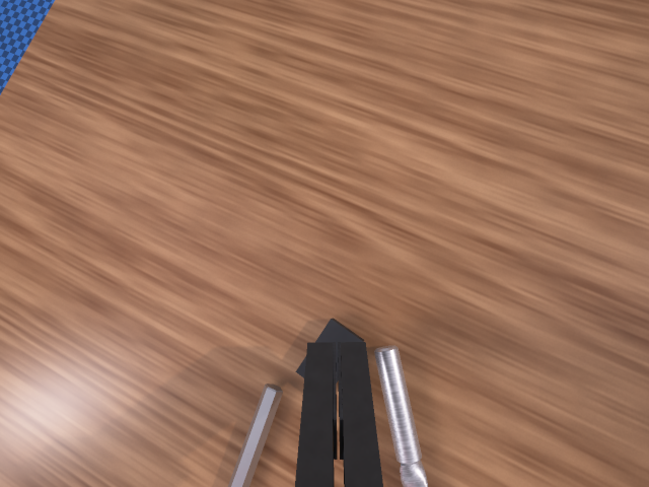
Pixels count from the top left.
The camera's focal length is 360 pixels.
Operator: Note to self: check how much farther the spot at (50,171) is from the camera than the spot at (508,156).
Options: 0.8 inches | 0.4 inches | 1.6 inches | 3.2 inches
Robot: 1.6 inches
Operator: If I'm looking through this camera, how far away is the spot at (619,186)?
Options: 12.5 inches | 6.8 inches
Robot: 6.8 inches
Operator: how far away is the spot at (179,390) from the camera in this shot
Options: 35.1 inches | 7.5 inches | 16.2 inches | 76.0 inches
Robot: 7.5 inches
